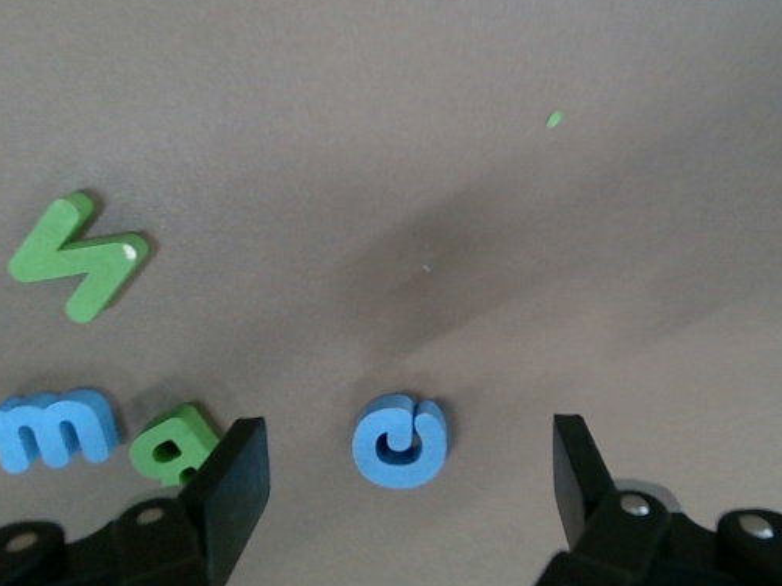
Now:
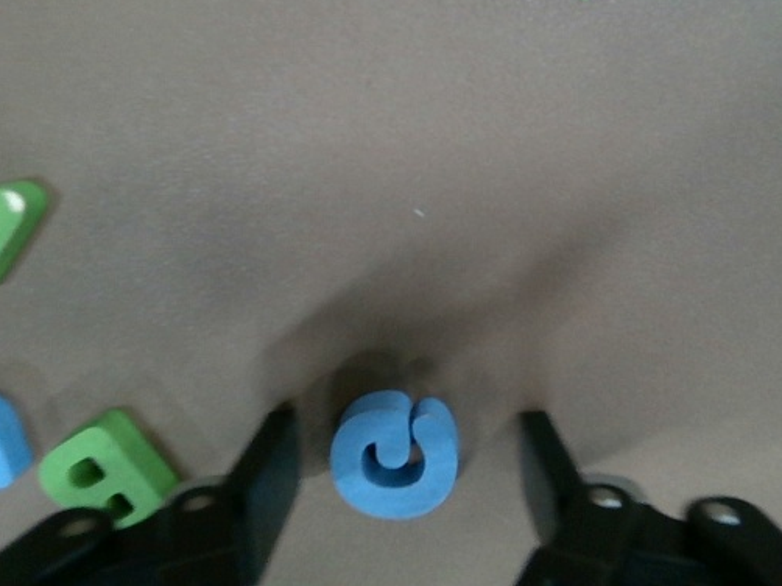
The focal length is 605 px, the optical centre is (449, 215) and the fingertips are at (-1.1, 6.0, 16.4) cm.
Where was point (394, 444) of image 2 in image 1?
[401, 433]
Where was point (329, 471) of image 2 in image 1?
[351, 451]
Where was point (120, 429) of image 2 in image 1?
[193, 419]
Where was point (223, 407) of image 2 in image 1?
[270, 403]
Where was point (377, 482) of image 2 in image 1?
[386, 461]
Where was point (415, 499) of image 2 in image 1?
[413, 474]
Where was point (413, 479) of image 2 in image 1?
[413, 459]
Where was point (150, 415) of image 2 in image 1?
[214, 409]
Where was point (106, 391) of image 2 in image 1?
[182, 391]
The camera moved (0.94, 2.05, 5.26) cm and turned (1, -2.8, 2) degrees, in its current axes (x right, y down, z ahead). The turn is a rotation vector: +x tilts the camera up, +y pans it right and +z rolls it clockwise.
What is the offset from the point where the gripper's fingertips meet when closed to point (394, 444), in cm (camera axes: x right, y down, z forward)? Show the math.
Match in image 1: (401, 433)
Lens distortion: small
Without the rotation = (401, 433) rotated by (-1, 2.8, -2) degrees = (438, 446)
Disparity in x = 438 - 394 = 44 px
Pixels from centre = 438 - 449 = -11 px
Depth = (focal length · move right - pixels from centre · move ahead) / disparity = (605 · 0.94 - (-11) · 5.26) / 44 = (568.7 - (-57.86)) / 44 = 626.56 / 44 = 14.2 cm
Right of the camera = (x - centre x) · depth / focal length = (394 - 449) · 14.2 / 605 = -1.3 cm
Down from the camera = (y - centre y) · depth / focal length = (444 - 215) · 14.2 / 605 = 5.4 cm
From the fingertips = (right, down, depth) - fingertips = (-1.3, 5.4, 14.2) - (-1.1, 6.0, 16.4) = (-0.2, -0.6, -2.2) cm
Between the fingers? yes
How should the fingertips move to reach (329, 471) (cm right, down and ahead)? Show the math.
Match in image 1: (351, 451)
Lens distortion: small
Without the rotation = (351, 451) rotated by (-1, 2.8, -2) degrees = (389, 464)
Disparity in x = 389 - 329 = 60 px
Pixels from centre = 389 - 449 = -60 px
Depth = (focal length · move right - pixels from centre · move ahead) / disparity = (605 · 0.94 - (-60) · 5.26) / 60 = (568.7 - (-315.6)) / 60 = 884.3 / 60 = 14.7 cm
Right of the camera = (x - centre x) · depth / focal length = (329 - 449) · 14.7 / 605 = -2.9 cm
Down from the camera = (y - centre y) · depth / focal length = (471 - 215) · 14.7 / 605 = 6.2 cm
From the fingertips = (right, down, depth) - fingertips = (-2.9, 6.2, 14.7) - (-1.1, 6.0, 16.4) = (-1.8, 0.2, -1.7) cm
Between the fingers? yes
